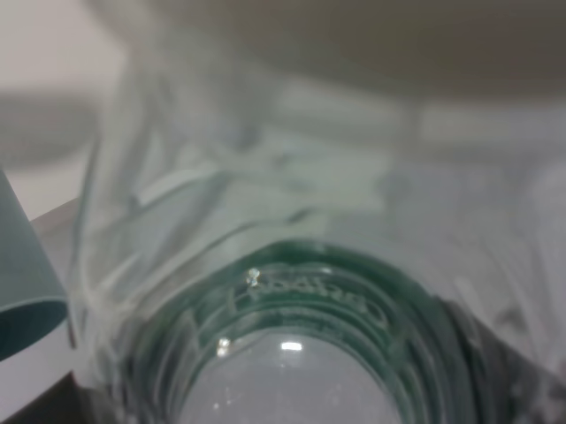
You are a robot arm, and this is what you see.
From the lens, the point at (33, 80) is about 236 millimetres away.
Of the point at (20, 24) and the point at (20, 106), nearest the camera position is the point at (20, 24).
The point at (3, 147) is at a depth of 259 millimetres.
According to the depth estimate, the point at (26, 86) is 236 millimetres from the camera.
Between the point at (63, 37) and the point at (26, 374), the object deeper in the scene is the point at (26, 374).
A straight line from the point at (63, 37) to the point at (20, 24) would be 19 millimetres long.
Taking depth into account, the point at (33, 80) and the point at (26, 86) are 4 millimetres apart.
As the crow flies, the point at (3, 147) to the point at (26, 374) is 184 millimetres.
